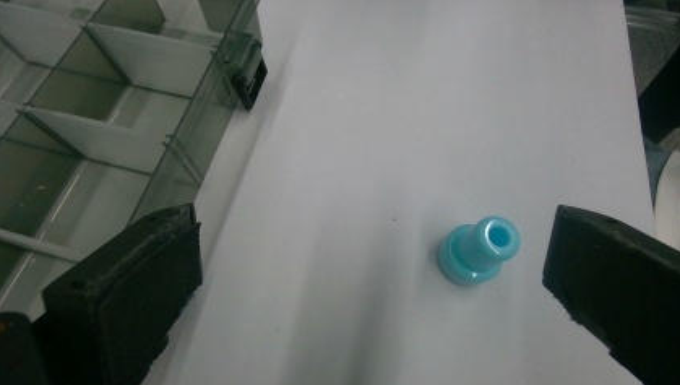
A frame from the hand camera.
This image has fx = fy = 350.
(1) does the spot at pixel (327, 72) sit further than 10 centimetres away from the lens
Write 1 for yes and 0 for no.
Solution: 1
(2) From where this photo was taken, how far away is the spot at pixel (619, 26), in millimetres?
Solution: 236 millimetres
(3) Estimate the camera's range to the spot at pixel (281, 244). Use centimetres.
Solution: 16.7 centimetres
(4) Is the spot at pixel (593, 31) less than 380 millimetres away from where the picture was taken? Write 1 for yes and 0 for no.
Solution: 1
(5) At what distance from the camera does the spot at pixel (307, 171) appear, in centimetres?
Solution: 18.2 centimetres
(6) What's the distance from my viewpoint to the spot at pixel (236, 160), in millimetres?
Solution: 184 millimetres
